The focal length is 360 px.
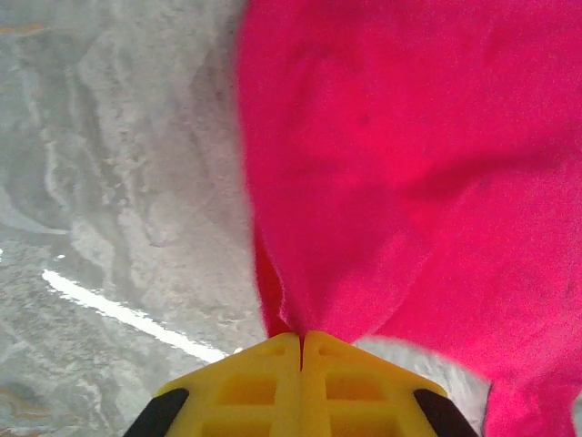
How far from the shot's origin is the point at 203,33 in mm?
145

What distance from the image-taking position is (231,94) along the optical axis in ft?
0.520

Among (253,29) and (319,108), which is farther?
(319,108)

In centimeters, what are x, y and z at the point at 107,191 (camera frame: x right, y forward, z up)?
(-7.8, 14.8, 1.1)

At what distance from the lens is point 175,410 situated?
0.058m

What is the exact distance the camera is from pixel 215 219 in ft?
0.572

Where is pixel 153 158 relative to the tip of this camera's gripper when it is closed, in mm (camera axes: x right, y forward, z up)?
(-62, 59, 61)

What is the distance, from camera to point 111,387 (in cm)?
17.8

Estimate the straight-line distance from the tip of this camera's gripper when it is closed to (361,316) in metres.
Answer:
0.152

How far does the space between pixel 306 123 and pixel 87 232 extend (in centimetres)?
11.4

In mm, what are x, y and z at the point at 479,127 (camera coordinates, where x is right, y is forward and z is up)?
(124, 237, 61)

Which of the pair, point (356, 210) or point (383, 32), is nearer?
point (383, 32)

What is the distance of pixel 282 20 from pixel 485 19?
0.418 ft

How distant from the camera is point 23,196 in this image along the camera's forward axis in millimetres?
135

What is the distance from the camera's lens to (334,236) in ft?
0.702

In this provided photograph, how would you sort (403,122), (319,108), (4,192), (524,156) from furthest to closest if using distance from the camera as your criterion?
(524,156), (403,122), (319,108), (4,192)

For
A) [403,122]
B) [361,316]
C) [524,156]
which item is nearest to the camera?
[403,122]

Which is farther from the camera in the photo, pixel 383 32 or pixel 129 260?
pixel 383 32

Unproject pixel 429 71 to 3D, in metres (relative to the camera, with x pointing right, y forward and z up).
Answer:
(0.078, 0.206, 0.086)

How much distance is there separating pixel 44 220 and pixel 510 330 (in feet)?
1.216

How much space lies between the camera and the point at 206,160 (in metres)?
0.163

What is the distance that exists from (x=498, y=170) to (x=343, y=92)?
5.71 inches

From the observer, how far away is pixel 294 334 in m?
0.087

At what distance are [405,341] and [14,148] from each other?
0.895 ft

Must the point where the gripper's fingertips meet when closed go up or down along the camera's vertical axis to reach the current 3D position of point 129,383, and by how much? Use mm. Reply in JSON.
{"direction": "down", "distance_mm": 50}

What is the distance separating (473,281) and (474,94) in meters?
0.147

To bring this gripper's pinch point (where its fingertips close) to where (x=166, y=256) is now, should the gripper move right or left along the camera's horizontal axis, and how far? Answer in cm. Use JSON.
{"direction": "left", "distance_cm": 6.2}
